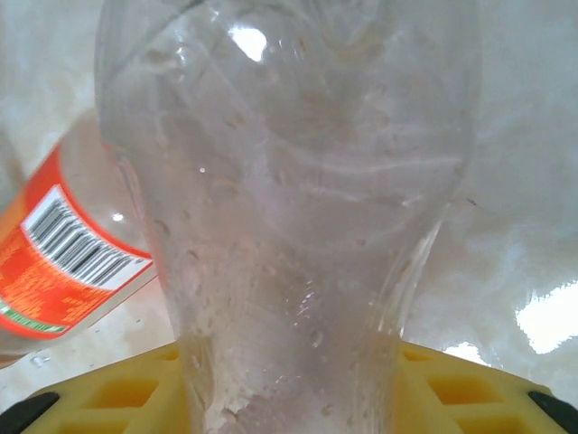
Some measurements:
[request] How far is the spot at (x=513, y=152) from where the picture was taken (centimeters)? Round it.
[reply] around 12 cm
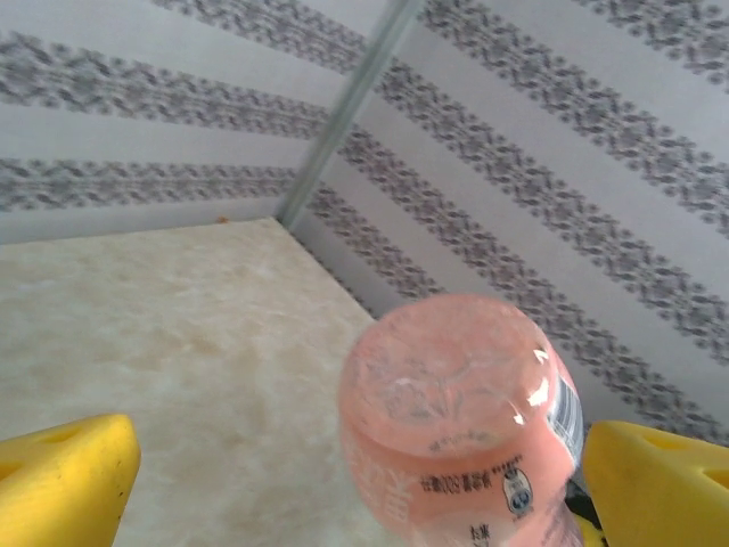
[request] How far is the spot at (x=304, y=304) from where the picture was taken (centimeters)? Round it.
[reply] around 74 cm
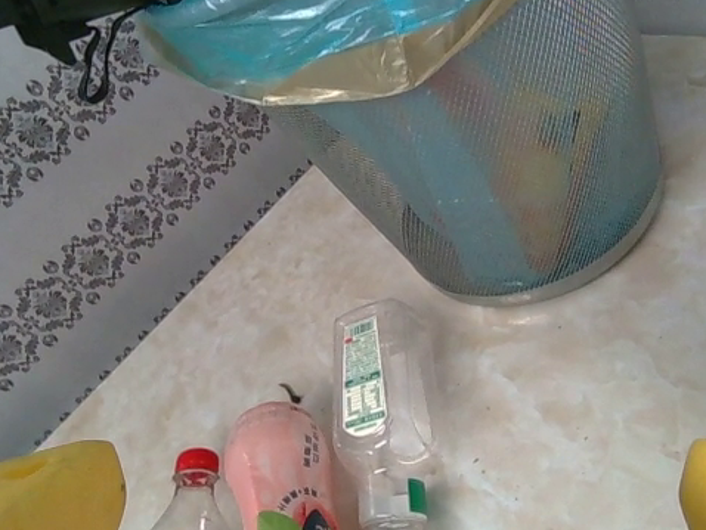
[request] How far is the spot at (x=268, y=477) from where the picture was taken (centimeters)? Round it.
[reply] around 35 cm
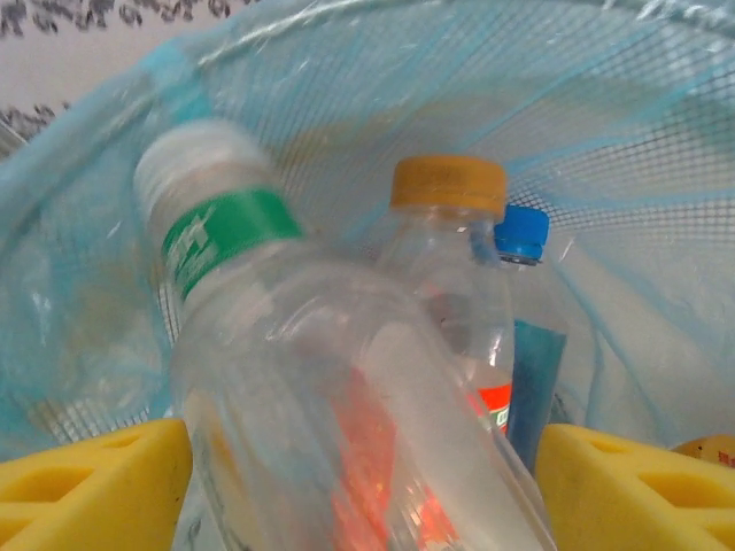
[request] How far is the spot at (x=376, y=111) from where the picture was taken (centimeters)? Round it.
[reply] around 16 cm
